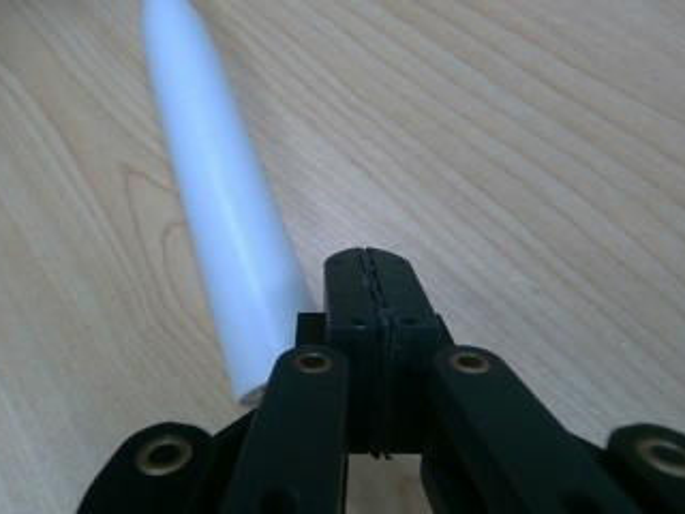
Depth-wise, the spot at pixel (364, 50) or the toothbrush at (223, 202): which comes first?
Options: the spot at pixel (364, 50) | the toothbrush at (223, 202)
the toothbrush at (223, 202)
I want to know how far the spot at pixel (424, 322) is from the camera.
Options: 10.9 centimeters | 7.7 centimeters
7.7 centimeters
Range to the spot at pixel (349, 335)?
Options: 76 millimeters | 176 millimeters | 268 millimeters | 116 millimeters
76 millimeters
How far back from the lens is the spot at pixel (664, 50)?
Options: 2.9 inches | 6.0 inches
6.0 inches
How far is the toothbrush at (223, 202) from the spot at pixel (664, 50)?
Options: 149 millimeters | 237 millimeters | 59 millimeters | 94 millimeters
149 millimeters
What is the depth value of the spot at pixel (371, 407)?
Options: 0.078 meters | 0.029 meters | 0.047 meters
0.078 meters
